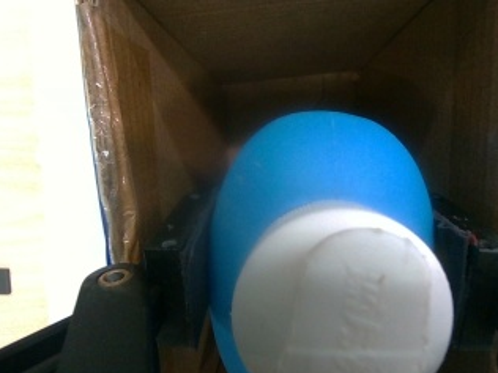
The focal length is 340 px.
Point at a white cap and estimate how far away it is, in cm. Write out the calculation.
Location: (341, 310)
Opposite edges: (235, 289), (448, 289)
Span in the image = 448 − 235 = 213 px
Actual span ≈ 3.6 cm
Distance from the camera = focal length × actual span ÷ span in the image = 340 × 3.6 ÷ 213 = 5.7 cm
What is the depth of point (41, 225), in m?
0.26
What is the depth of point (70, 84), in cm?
24.7
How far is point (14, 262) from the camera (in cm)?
26.9
